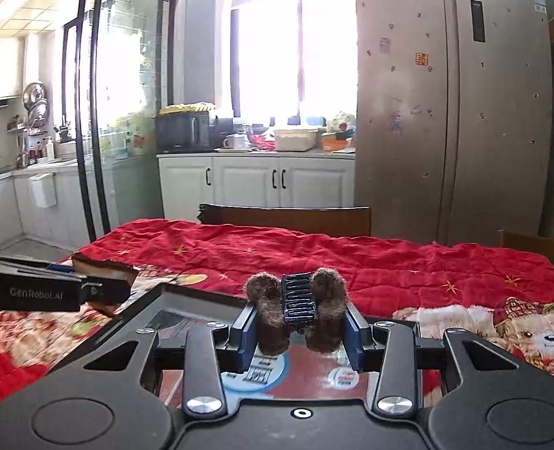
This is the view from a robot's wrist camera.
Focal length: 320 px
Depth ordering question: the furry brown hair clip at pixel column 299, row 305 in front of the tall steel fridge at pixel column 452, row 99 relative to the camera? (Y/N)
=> Y.
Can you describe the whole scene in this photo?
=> A dark gripper holds a fuzzy brown item with a black toothed middle above a table draped with a red patterned cloth. Behind the table are white cabinets with items on top, a bright window and a large metallic refrigerator. A glass partition on the left opens onto a kitchen area.
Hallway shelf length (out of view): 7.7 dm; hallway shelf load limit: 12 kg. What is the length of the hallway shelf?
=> The hallway shelf is 7.7 dm long.
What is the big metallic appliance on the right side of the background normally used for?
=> It is normally used to keep food and drinks cold.
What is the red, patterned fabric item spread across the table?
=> A tablecloth
